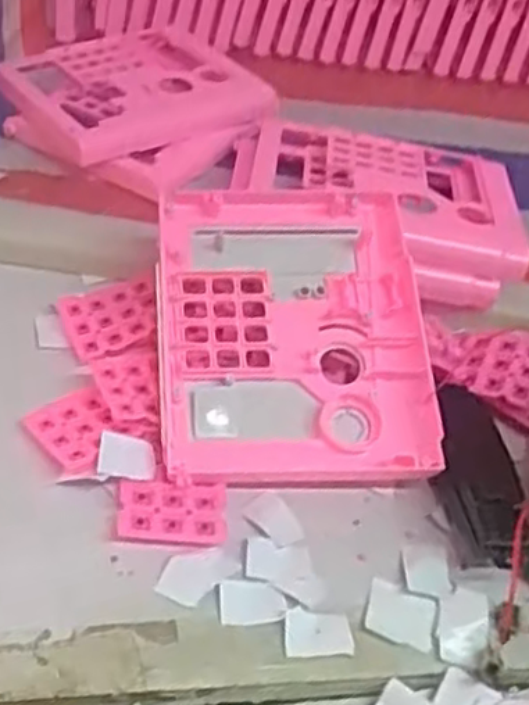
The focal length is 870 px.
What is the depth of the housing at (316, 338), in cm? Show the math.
Opposite edges: (299, 191), (299, 484)
Actual span ≈ 15.1 cm
Span in the image = 484 - 191 = 293 px
Depth = focal length × actual span / span in the image = 870 × 15.1 / 293 = 44.8 cm
